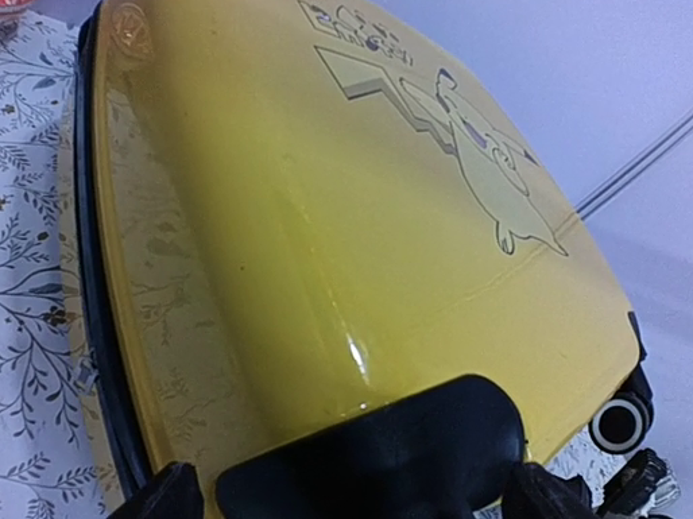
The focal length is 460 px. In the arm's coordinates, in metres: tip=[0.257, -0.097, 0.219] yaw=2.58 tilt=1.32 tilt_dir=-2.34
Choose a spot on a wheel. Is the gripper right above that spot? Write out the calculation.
Wheel: at (620, 425)
Where the gripper would land: (353, 489)
Offset right in the image ≈ 0.320 m
Offset up in the image ≈ 0.105 m
Image right, in the arm's axes = (cos(yaw), sin(yaw)) = (cos(2.58), sin(2.58)) = (-0.846, 0.533)
Image up, in the arm's axes = (-sin(yaw), cos(yaw)) = (-0.533, -0.846)
Move = offset right × image right + offset up × image up = 0.320 × (-0.846, 0.533) + 0.105 × (-0.533, -0.846) = (-0.327, 0.082) m
New position = tip + move = (0.257, -0.097) + (-0.327, 0.082) = (-0.070, -0.015) m
Distance to move = √((-0.327)² + 0.082²) = 0.337 m
Lined up (within 0.02 m)? 0.337 ≥ 0.02, so no
